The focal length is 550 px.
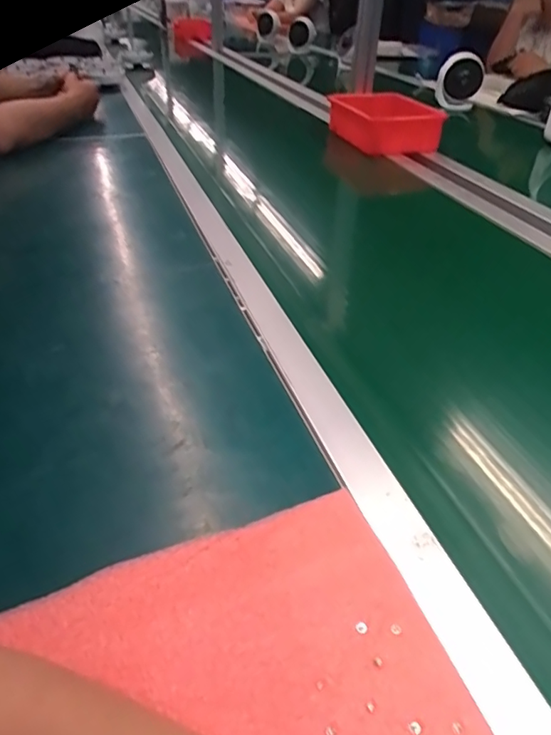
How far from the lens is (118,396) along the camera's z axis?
492mm

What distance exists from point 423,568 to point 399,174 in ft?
2.994

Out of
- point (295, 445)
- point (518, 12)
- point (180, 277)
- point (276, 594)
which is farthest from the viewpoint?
point (518, 12)

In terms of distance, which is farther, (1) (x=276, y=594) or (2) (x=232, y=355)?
(2) (x=232, y=355)

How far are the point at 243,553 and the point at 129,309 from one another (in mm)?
362

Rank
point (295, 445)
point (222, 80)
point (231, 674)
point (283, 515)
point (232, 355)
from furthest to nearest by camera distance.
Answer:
point (222, 80), point (232, 355), point (295, 445), point (283, 515), point (231, 674)

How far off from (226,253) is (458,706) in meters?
0.556

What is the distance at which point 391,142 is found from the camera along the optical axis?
1082 millimetres

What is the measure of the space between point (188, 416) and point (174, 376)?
0.199ft

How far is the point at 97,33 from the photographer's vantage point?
1747 mm

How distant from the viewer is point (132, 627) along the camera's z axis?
30.7cm

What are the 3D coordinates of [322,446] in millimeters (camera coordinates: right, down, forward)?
(39, 64, 446)

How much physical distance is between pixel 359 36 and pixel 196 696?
1265 millimetres

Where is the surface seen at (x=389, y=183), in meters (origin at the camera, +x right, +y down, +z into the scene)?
(0.237, -0.381, 1.136)

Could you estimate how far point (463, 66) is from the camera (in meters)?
1.430

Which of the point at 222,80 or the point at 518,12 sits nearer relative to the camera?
the point at 518,12

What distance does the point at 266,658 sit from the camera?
29.4cm

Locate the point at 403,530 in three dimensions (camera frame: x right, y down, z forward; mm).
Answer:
(87, 111, 372)

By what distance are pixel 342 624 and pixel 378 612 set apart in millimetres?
22

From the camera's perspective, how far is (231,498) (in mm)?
407

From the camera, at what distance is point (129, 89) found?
1514mm

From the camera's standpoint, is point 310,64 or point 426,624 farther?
point 310,64

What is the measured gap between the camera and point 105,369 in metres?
0.518
